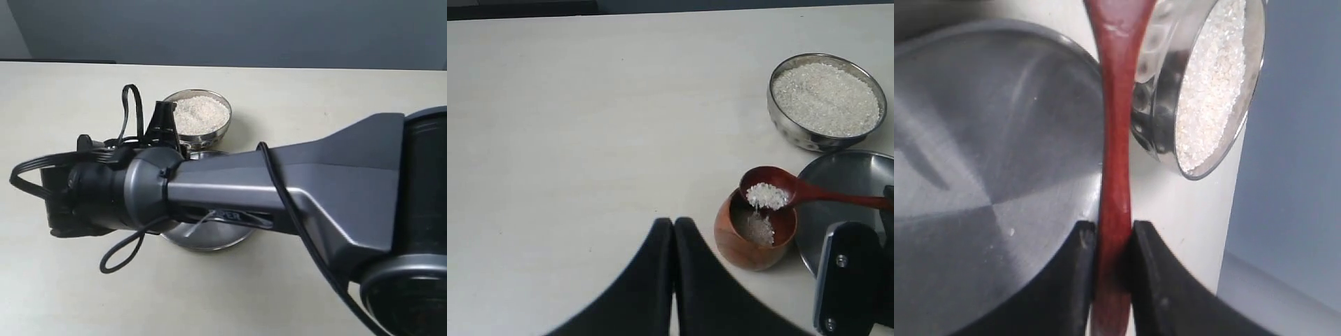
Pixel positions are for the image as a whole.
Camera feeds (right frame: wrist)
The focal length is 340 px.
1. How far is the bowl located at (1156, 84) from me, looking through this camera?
19.3 cm
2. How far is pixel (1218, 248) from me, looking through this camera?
64.5 cm
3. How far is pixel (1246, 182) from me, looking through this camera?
93.1 cm
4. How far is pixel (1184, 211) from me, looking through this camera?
43.9 cm
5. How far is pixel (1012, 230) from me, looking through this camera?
21.1 cm
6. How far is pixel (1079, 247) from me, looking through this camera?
9.4 cm
